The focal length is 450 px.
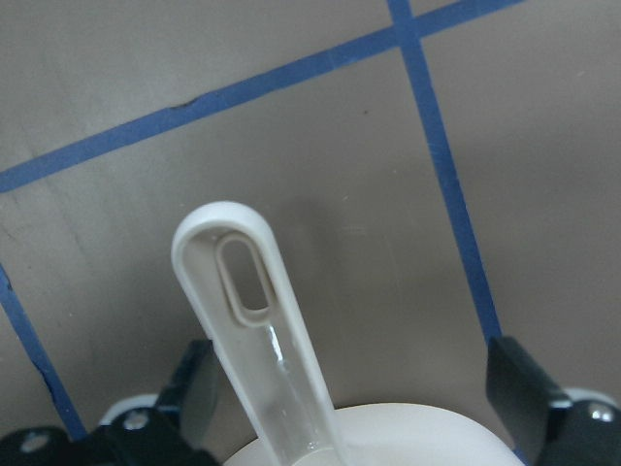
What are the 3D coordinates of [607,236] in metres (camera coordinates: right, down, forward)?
(0.150, 0.002, 0.235)

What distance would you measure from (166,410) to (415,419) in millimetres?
173

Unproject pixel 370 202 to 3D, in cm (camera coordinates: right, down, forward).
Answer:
(2.6, -1.5, 23.1)

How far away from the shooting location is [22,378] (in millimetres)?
251

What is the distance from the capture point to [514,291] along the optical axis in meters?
0.24

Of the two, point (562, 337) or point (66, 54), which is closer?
point (66, 54)

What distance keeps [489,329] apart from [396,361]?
0.175ft

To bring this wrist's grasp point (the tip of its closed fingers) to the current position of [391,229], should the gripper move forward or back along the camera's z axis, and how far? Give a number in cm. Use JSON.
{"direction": "forward", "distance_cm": 7.5}

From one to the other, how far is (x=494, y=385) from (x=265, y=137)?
0.15 m

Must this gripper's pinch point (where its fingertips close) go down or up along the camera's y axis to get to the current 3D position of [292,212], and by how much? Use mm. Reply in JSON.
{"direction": "up", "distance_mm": 49}

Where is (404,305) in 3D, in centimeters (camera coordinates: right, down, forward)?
(4.6, 3.9, 24.2)

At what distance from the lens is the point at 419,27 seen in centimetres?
21.4

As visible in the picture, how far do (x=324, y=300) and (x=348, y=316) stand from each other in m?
0.02

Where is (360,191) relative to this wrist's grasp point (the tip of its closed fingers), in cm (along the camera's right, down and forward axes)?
(1.0, -5.9, 7.1)

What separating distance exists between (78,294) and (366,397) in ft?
0.55

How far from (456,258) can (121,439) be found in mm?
187

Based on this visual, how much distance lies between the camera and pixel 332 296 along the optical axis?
24.1cm

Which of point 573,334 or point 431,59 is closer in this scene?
point 431,59

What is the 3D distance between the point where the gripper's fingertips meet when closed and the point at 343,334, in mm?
88

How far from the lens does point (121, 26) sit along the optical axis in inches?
8.43

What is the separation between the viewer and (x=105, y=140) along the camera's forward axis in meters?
0.23

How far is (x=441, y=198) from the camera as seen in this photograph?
0.757 ft

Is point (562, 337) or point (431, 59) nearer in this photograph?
point (431, 59)

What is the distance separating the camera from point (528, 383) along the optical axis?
0.376 ft

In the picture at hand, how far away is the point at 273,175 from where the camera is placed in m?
0.23
